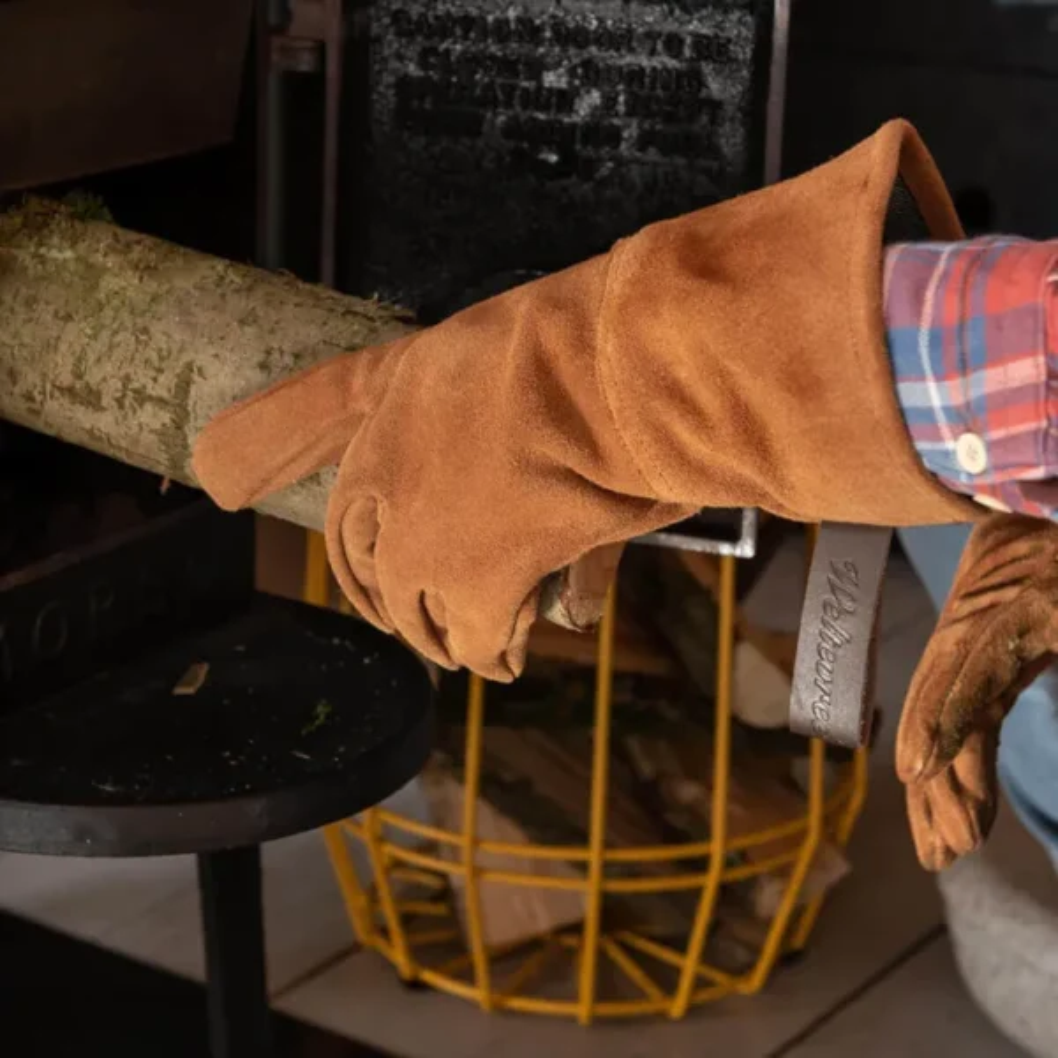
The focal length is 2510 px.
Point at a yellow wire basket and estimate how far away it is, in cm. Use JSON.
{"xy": [596, 875], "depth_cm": 147.8}
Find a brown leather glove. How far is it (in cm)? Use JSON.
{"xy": [607, 408], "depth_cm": 101.7}
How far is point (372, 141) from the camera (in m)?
1.40
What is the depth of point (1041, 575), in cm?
106.1
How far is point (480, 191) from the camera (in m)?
1.39
